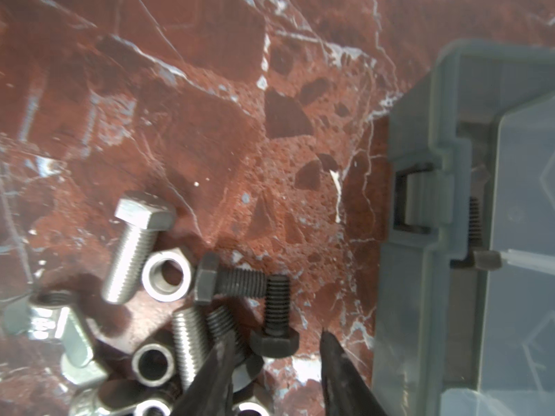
<question>Compute the depth of the spot at pixel column 266, row 241 in camera coordinates.
[A] 128 mm
[B] 598 mm
[C] 277 mm
[D] 1291 mm</question>
<answer>A</answer>
<question>What distance is the black bolt at column 277, row 299 from the camera at?
[A] 982 mm
[B] 236 mm
[C] 481 mm
[D] 116 mm</question>
<answer>D</answer>
<question>The spot at pixel column 108, row 197: less than 300 mm from camera?
[A] Yes
[B] No</question>
<answer>A</answer>
<question>Is the spot at pixel column 22, row 289 less than 300 mm from the camera?
[A] No
[B] Yes</question>
<answer>B</answer>
<question>Tell me how far into the scene the spot at pixel column 378, row 85 sits, measured from the camera.
[A] 215 mm
[B] 132 mm
[C] 350 mm
[D] 570 mm</question>
<answer>B</answer>
